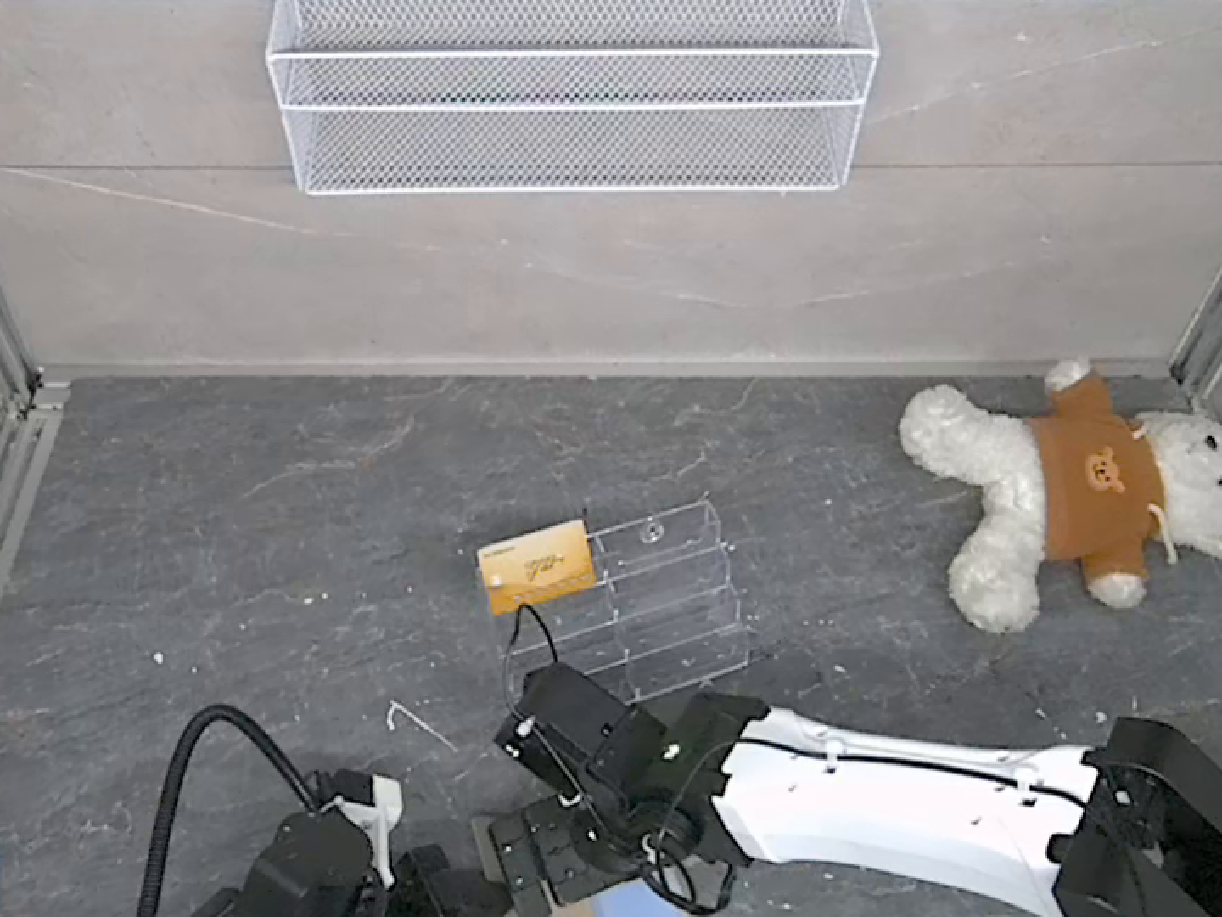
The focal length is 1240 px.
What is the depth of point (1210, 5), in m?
0.98
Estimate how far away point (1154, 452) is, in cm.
105.3
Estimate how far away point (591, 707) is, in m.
0.70
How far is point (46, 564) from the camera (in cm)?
109.0
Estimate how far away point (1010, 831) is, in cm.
50.6
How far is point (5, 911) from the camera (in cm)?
89.2
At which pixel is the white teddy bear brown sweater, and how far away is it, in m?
(1098, 495), 1.045 m
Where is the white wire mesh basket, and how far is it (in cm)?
(364, 99), 90.0 cm
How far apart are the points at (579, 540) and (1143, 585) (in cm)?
47.5
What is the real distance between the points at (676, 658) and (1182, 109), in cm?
63.4
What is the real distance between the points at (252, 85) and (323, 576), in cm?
41.7
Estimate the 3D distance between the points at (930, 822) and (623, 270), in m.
0.74
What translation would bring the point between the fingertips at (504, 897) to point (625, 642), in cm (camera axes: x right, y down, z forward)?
9.2, -15.7, 14.3
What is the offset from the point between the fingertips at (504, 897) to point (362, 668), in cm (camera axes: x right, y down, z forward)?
-12.4, -13.2, 16.8
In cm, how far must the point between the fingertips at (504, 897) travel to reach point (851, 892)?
25.6
